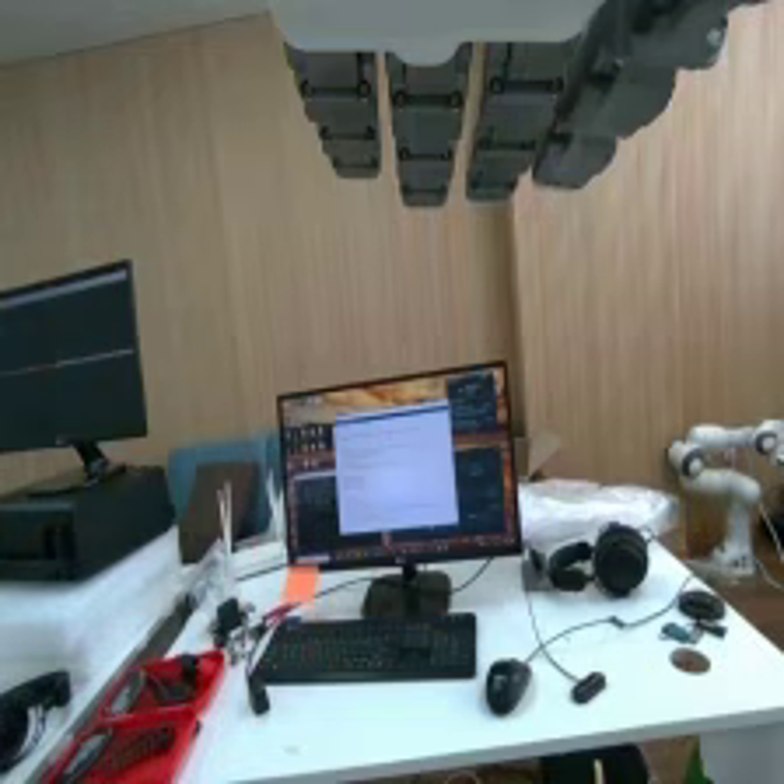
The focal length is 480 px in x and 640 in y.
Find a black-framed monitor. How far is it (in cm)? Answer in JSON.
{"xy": [411, 470], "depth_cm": 105.4}
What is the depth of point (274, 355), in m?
2.601
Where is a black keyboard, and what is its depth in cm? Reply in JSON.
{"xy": [432, 649], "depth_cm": 89.8}
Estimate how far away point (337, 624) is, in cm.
101.2
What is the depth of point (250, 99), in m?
2.539
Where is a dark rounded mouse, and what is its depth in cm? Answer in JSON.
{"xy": [509, 680], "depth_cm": 77.2}
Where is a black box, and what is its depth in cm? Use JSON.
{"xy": [78, 533], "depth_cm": 102.4}
